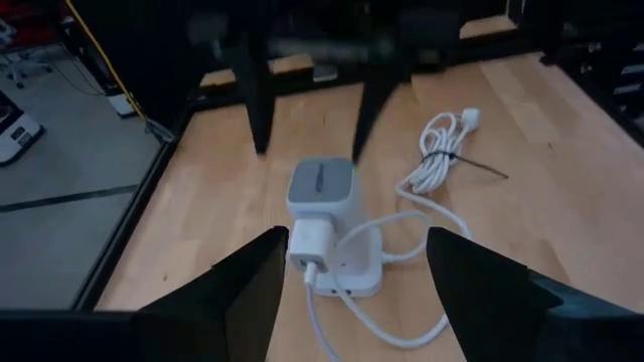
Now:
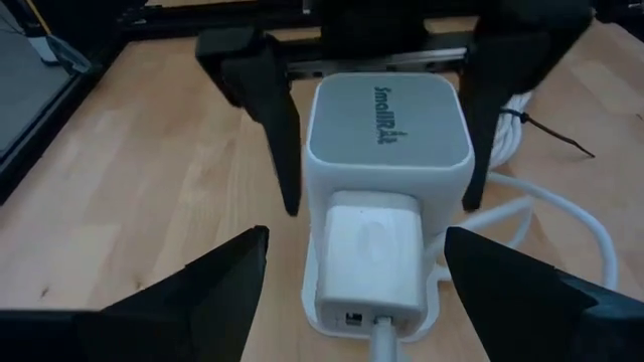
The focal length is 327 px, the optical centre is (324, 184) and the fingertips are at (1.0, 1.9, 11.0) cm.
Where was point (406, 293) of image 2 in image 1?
[318, 250]
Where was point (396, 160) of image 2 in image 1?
[321, 199]
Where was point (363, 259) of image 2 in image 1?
[305, 241]
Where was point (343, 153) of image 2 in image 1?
[300, 200]
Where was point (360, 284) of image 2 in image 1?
[302, 248]
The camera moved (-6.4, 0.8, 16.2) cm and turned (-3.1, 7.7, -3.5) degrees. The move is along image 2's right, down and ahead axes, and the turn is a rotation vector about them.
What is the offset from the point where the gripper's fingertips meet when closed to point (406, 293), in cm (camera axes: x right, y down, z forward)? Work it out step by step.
In image 1: (318, 250)
Lens distortion: small
Without the rotation = (318, 250) rotated by (3.1, -7.7, 3.5) degrees = (270, 231)
Disparity in x = 270 - 406 = -136 px
Pixels from centre = 270 - 324 = -54 px
Depth = (focal length * move right - pixels from centre * move ahead) / disparity = (327 * (-6.4) - (-54) * 16.2) / (-136) = (-2092.8 - (-874.8)) / (-136) = -1218 / (-136) = 9.0 cm
Right of the camera = (x - centre x) * depth / focal length = (406 - 324) * 9.0 / 327 = 2.3 cm
Down from the camera = (y - centre y) * depth / focal length = (293 - 184) * 9.0 / 327 = 3.0 cm
From the fingertips = (right, down, depth) - fingertips = (2.3, 3.0, 9.0) - (1.0, 1.9, 11.0) = (1.3, 1.1, -2.0) cm
Between the fingers? yes
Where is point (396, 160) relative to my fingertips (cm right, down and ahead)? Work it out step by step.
In image 1: (321, 199)
Lens distortion: small
Without the rotation = (321, 199) rotated by (3.1, -7.7, 3.5) degrees = (276, 180)
Disparity in x = 276 - 396 = -120 px
Pixels from centre = 276 - 324 = -48 px
Depth = (focal length * move right - pixels from centre * move ahead) / disparity = (327 * (-6.4) - (-48) * 16.2) / (-120) = (-2092.8 - (-777.6)) / (-120) = -1315.2 / (-120) = 11.0 cm
Right of the camera = (x - centre x) * depth / focal length = (396 - 324) * 11.0 / 327 = 2.4 cm
Down from the camera = (y - centre y) * depth / focal length = (160 - 184) * 11.0 / 327 = -0.8 cm
From the fingertips = (right, down, depth) - fingertips = (2.4, -0.8, 11.0) - (1.0, 1.9, 11.0) = (1.4, -2.7, 0.0) cm
Between the fingers? no
